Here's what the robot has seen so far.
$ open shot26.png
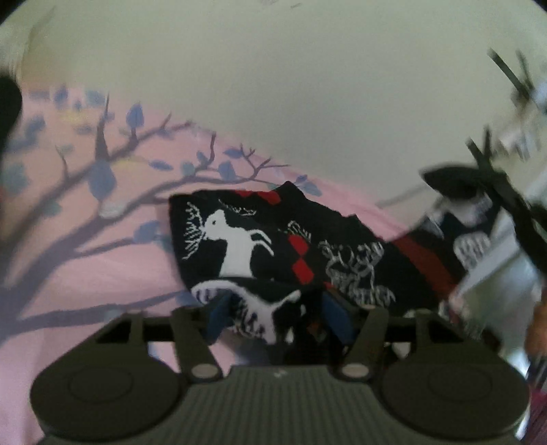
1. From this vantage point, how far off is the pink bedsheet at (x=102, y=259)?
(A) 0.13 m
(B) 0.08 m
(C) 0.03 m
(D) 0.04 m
(A) 0.13 m
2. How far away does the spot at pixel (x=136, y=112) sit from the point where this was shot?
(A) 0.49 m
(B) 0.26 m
(B) 0.26 m
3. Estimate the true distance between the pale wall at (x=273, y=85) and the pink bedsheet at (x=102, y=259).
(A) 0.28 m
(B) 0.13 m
(A) 0.28 m
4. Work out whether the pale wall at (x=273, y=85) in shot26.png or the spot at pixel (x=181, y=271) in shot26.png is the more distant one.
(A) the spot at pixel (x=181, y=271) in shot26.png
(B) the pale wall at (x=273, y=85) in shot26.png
(B) the pale wall at (x=273, y=85) in shot26.png
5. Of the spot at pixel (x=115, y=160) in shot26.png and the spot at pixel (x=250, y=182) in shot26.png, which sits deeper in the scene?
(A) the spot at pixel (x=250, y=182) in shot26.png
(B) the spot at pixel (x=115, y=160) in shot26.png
(A) the spot at pixel (x=250, y=182) in shot26.png
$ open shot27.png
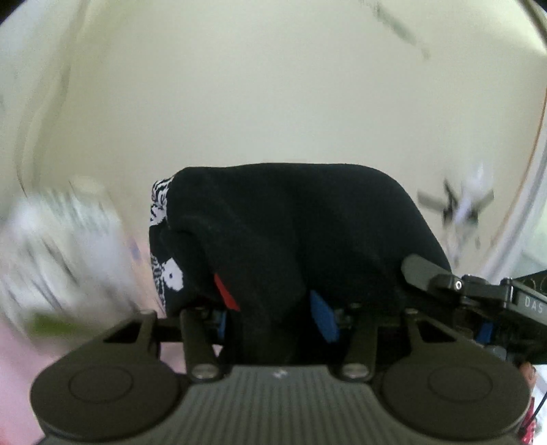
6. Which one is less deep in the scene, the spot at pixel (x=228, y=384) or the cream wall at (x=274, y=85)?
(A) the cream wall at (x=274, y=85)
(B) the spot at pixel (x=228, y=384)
(B) the spot at pixel (x=228, y=384)
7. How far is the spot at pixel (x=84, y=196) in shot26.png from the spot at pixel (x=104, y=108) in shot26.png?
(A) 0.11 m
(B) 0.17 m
(B) 0.17 m
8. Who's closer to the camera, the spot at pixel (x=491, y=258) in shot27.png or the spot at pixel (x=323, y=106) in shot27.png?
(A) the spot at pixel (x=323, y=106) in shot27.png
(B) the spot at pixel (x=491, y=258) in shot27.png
(A) the spot at pixel (x=323, y=106) in shot27.png
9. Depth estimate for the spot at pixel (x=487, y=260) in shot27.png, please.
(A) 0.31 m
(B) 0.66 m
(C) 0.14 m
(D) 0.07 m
(B) 0.66 m
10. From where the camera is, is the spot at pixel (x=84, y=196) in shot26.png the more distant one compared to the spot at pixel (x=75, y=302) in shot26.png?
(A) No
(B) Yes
(B) Yes
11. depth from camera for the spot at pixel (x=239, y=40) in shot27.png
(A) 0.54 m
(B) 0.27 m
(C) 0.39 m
(C) 0.39 m
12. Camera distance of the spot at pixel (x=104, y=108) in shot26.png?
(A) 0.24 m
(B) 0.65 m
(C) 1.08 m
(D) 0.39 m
(A) 0.24 m
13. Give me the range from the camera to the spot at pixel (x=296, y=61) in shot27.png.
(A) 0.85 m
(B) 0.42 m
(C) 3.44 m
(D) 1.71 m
(B) 0.42 m
